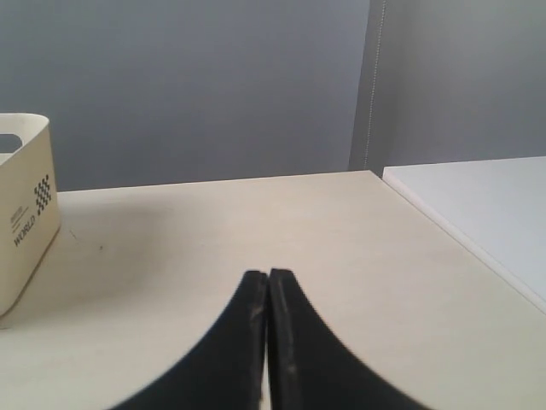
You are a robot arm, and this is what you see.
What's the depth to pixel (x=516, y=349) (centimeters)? Depth: 37.6 centimeters.
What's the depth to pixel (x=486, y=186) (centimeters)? Depth: 66.3 centimeters.
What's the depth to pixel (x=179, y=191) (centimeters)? Depth: 64.3 centimeters.
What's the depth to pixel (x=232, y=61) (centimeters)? Depth: 88.3 centimeters.
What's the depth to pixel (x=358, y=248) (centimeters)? Depth: 51.6 centimeters.
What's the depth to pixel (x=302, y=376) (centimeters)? Depth: 6.8 centimeters.
